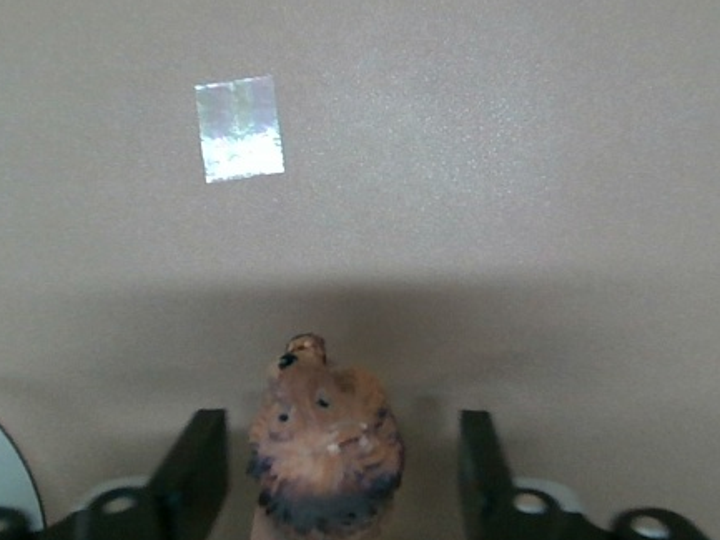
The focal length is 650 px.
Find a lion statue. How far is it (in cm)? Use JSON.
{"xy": [325, 451], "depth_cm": 12.0}
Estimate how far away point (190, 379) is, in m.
0.19
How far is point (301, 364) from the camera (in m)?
0.13
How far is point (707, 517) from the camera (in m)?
0.19
